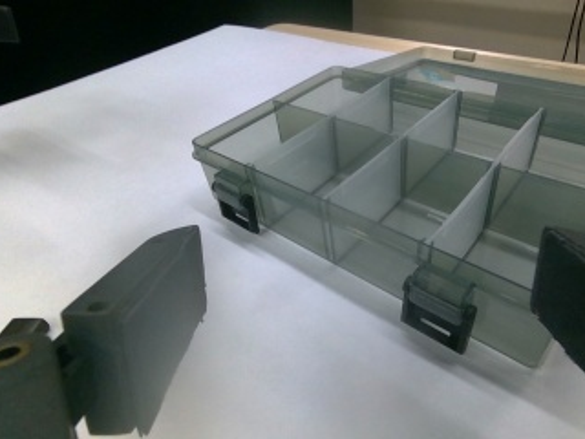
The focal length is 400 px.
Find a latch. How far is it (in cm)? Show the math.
Pixel: (439, 308)
Opposite edges: (402, 286), (473, 321)
Size in pixels = √((473 - 402)² + (321 - 286)²) = 79 px
True size ≈ 2.7 cm
Distance = focal length × true size / size in pixels = 400 × 2.7 / 79 = 13.7 cm
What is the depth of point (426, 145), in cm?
19.5
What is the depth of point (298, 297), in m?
0.182
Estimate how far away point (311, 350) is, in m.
0.161
